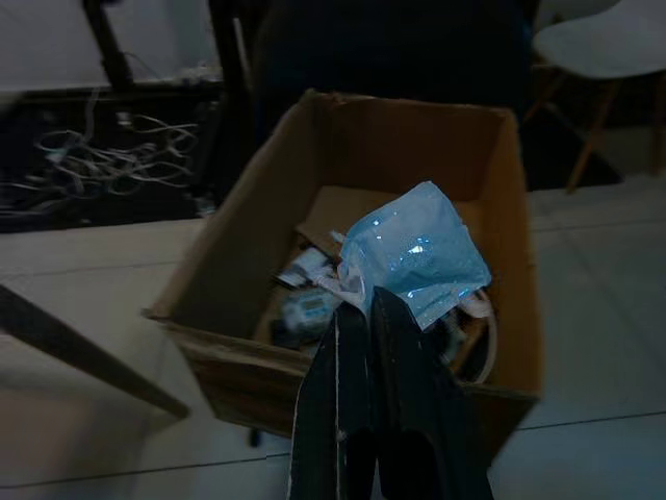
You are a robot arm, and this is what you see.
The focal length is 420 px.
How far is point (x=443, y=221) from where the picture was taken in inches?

Around 5.3 in.

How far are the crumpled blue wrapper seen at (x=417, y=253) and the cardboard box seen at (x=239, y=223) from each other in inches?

Close to 13.8 in.

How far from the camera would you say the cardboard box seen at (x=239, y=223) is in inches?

It's 17.8 in away.

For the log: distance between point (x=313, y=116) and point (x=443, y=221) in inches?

About 22.0 in apart.

